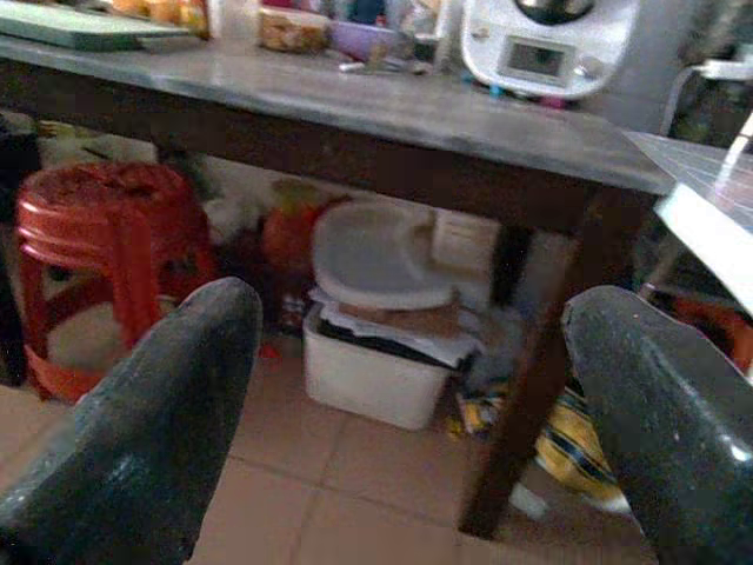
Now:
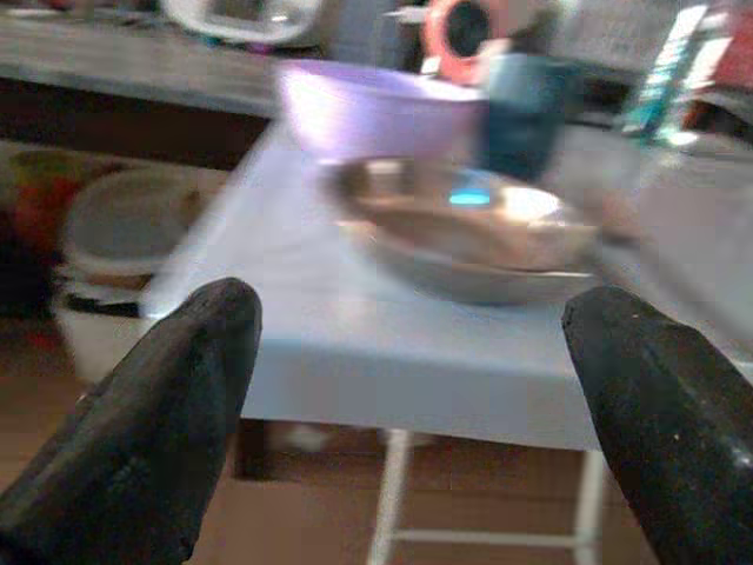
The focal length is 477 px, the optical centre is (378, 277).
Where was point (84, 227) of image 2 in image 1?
[330, 255]
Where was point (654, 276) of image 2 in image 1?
out of view
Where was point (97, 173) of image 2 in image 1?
[337, 202]
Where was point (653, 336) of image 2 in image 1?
on the gripper
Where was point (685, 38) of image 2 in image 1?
out of view
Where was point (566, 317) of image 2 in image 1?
on the gripper
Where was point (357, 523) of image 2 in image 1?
out of view
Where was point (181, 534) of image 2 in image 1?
on the gripper
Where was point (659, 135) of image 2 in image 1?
out of view
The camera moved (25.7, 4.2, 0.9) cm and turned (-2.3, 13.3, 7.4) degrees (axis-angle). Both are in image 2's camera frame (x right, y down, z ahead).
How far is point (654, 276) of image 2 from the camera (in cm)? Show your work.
Same point in image 1: out of view, so can't triangulate
Estimated depth ≈ 26.4 cm
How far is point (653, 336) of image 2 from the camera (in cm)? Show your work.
Same point in image 1: it moves with the camera, so can't triangulate
Estimated depth ≈ 7.3 cm
